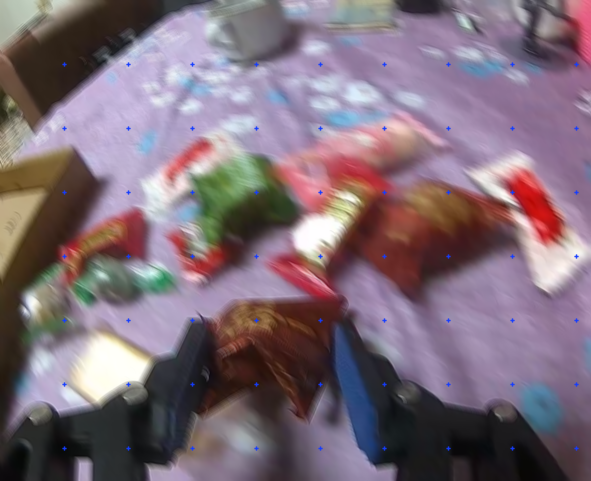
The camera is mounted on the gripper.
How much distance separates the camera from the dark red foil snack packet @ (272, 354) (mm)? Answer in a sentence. Looking through the camera, the dark red foil snack packet @ (272, 354) is about 105 mm away.
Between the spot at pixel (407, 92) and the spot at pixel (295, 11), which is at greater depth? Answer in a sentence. Of the spot at pixel (407, 92) and the spot at pixel (295, 11), the more distant from the viewpoint is the spot at pixel (295, 11).
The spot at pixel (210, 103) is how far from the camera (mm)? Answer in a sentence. The photo places the spot at pixel (210, 103) at a depth of 265 mm.
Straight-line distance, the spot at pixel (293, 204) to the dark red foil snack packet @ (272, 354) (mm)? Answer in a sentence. The vector from the spot at pixel (293, 204) to the dark red foil snack packet @ (272, 354) has a length of 81 mm.
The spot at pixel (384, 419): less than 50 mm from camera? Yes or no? No.
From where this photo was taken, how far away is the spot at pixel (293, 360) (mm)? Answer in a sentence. The spot at pixel (293, 360) is at a depth of 106 mm.
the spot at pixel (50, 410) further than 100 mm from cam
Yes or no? No.
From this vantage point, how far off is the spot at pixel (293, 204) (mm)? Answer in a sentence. The distance between the lens and the spot at pixel (293, 204) is 164 mm.
